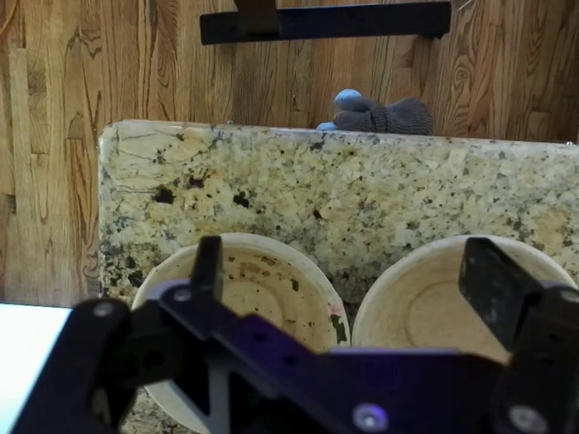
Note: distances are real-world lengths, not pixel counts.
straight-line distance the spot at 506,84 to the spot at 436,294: 1.08 meters
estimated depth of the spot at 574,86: 1.32 meters
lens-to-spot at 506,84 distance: 1.31 meters
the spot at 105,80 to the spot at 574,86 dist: 1.37 meters
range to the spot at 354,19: 1.24 meters
